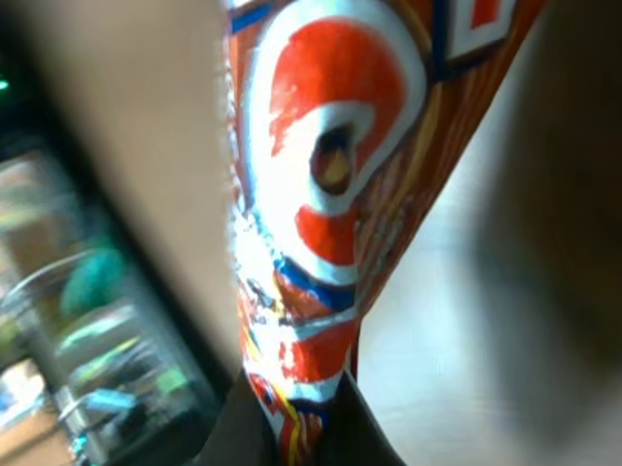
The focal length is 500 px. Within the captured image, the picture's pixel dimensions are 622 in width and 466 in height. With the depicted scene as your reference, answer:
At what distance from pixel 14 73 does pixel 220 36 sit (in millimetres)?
241

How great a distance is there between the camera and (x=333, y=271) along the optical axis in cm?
6.1

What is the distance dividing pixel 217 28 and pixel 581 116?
0.11 metres

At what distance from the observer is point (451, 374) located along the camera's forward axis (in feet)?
0.43

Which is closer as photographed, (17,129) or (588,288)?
(588,288)

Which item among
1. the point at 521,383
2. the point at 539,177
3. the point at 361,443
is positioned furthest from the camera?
the point at 521,383

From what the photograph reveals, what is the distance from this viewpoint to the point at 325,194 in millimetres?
58

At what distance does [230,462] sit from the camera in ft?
0.20

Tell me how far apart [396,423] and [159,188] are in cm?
15.0

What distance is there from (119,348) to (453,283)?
0.25 metres

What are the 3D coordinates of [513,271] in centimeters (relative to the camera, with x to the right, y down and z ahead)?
(4.1, 0.8, 10.5)

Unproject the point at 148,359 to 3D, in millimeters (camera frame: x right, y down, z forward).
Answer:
(-100, 77, 304)

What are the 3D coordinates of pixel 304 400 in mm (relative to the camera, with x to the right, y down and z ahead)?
(-1, 23, 69)

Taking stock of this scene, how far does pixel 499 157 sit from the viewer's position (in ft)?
0.32

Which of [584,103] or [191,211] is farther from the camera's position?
[191,211]

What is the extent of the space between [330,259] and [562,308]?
0.06 m

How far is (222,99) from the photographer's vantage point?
0.16m

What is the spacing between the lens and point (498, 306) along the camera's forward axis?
0.367 ft

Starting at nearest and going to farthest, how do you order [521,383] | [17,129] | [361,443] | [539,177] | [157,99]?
1. [361,443]
2. [539,177]
3. [521,383]
4. [157,99]
5. [17,129]

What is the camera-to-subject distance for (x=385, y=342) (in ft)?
0.49

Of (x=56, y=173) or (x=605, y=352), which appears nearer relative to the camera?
(x=605, y=352)

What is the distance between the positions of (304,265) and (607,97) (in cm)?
5.6

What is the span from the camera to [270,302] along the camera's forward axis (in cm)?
6.5
